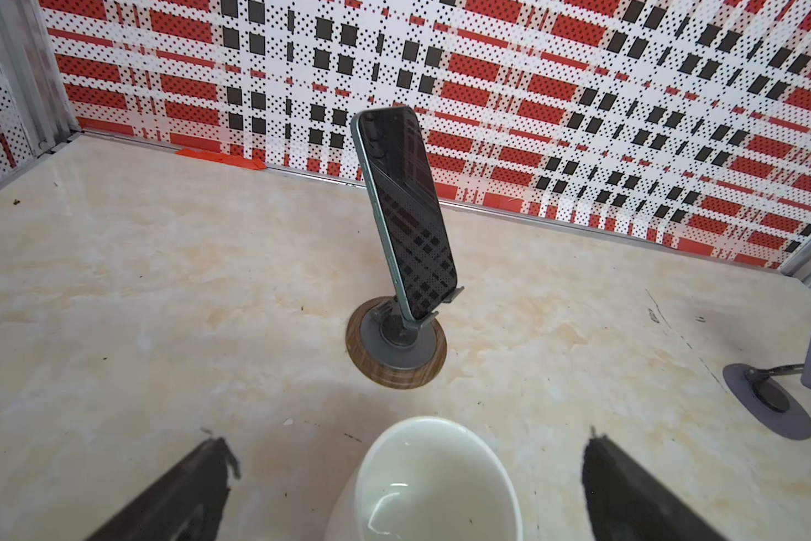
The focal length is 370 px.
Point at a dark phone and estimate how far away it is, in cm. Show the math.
Position in the image: (388, 128)
Opposite edges: (381, 109), (432, 311)
Size in the image = √((432 − 381)² + (311 − 109)²) = 208 px
True size ≈ 14.6 cm
Distance from the camera = focal length × true size ÷ size in the image = 370 × 14.6 ÷ 208 = 26.0 cm
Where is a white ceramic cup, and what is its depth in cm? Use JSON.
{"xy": [410, 534], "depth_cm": 23.2}
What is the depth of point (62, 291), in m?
0.305
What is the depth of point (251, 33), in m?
0.458
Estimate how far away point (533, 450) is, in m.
0.299
